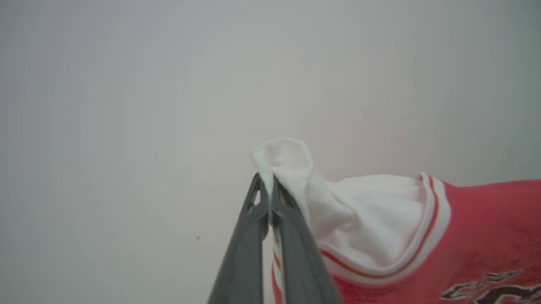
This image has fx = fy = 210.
- distance camera to pixel (241, 12) (millimeters): 306
- depth at pixel (382, 60) (millimeters): 329
- farther from camera (pixel (101, 224) vs pixel (381, 129)): pixel (381, 129)
- pixel (101, 224) to pixel (202, 87) dist (millimeters): 238
- Distance (pixel (381, 129), pixel (382, 60)) (millimeters): 111
- depth at pixel (357, 115) (millimeters): 334
- pixel (241, 12) → pixel (380, 12) length (millimeters): 222
